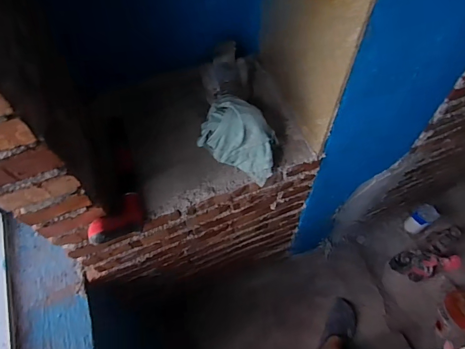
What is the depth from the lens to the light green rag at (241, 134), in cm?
72.2
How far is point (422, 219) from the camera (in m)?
1.52
